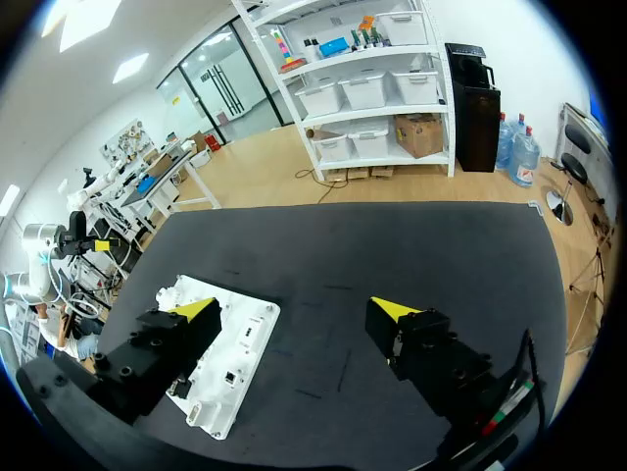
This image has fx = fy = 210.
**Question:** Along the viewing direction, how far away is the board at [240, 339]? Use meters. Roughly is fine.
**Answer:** About 0.26 meters.

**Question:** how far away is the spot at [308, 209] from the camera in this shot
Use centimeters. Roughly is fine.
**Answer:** About 44 centimeters.

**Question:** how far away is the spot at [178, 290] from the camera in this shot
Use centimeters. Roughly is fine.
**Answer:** About 40 centimeters.

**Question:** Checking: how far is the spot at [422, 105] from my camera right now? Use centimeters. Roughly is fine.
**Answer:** About 92 centimeters.

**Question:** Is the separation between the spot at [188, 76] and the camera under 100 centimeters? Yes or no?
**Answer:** No.

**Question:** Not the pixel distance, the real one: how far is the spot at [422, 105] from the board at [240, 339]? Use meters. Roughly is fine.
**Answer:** About 1.38 meters.

